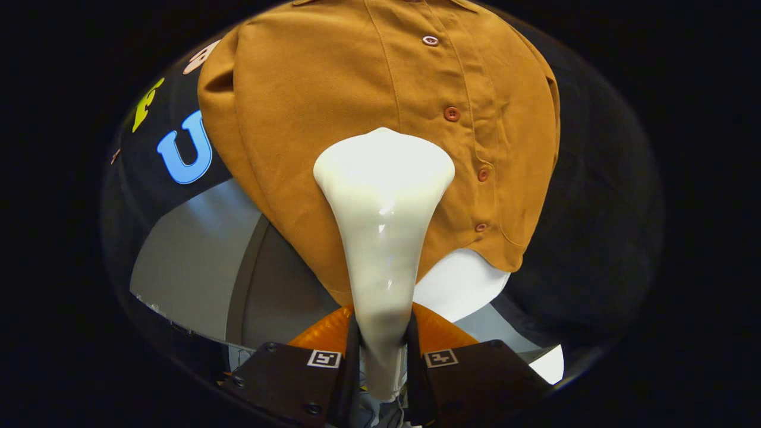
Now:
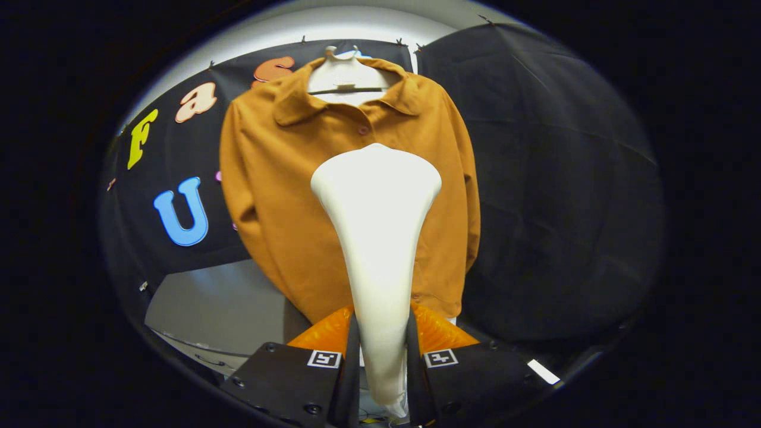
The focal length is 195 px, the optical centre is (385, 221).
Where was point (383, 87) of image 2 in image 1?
out of view
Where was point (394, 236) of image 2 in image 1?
moved
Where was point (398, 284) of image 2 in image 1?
moved
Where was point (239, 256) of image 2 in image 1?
hidden
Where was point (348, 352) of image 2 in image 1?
on the gripper
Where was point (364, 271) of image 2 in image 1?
moved
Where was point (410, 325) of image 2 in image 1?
on the gripper
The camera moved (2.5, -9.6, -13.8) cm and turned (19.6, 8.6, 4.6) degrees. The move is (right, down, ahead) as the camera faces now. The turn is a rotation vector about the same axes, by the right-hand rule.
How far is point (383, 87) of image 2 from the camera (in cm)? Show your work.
In image 1: out of view, so can't triangulate
Depth ≈ 24.2 cm
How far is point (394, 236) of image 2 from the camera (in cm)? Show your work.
In image 1: it moved, so can't triangulate
Depth ≈ 11.5 cm
